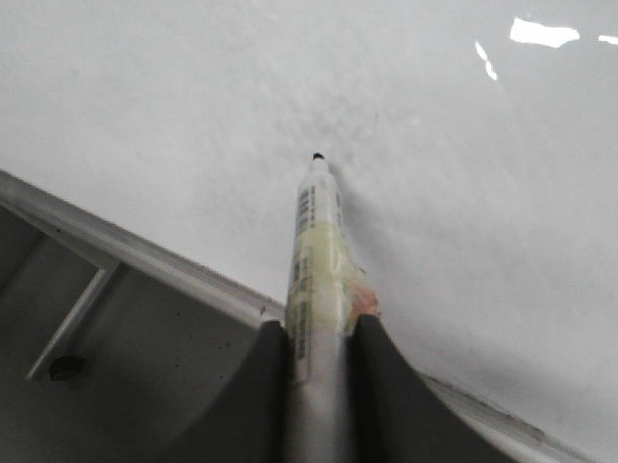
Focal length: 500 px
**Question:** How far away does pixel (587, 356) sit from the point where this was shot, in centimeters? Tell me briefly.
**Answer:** Around 18.6 centimetres.

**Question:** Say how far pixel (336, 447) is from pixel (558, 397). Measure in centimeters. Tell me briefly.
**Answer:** Somewhere around 15.1 centimetres.

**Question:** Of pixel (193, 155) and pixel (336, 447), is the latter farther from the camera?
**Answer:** No

